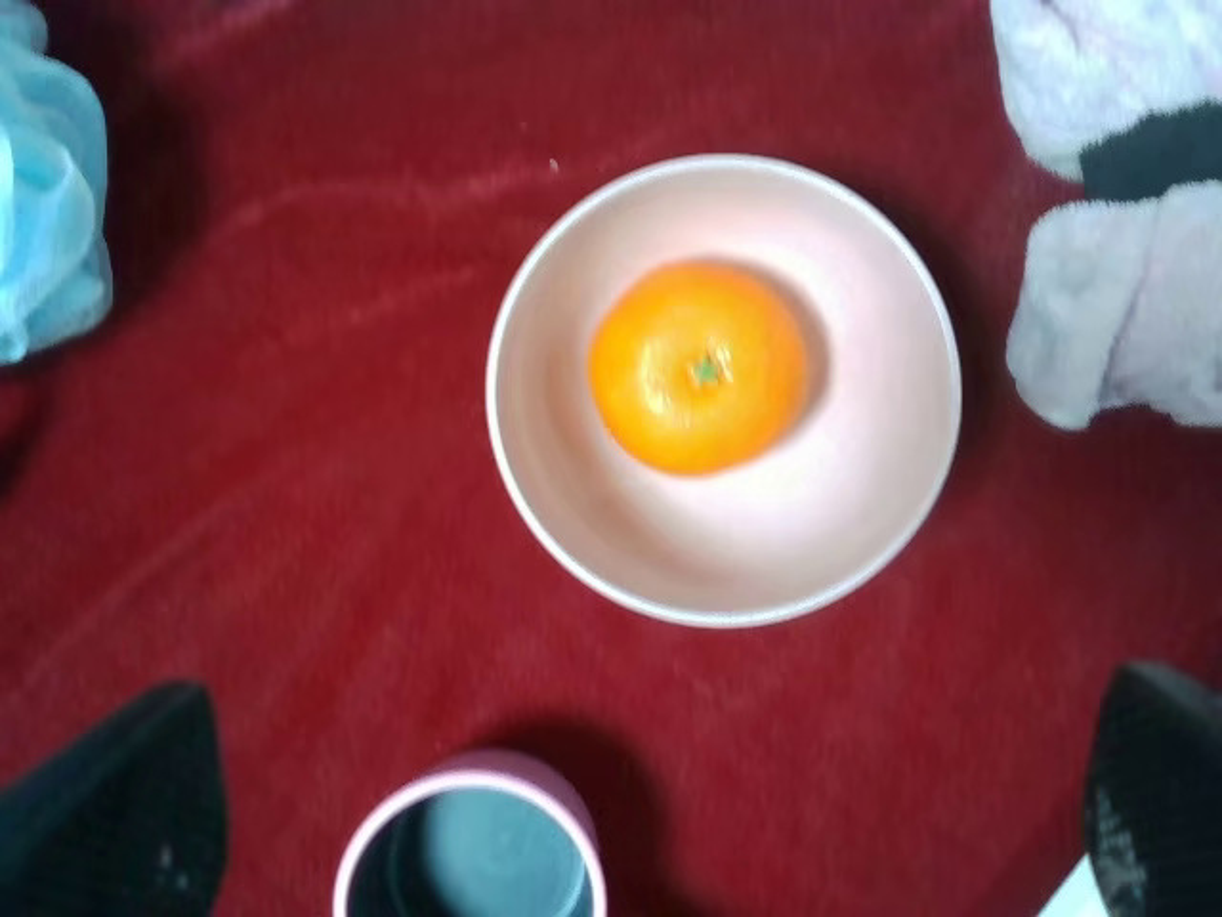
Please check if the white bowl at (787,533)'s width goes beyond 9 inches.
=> No
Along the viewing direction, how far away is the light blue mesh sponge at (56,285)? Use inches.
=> 15.2
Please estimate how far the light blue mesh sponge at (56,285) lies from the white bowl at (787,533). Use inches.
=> 10.2
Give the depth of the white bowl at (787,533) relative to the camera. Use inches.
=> 16.1
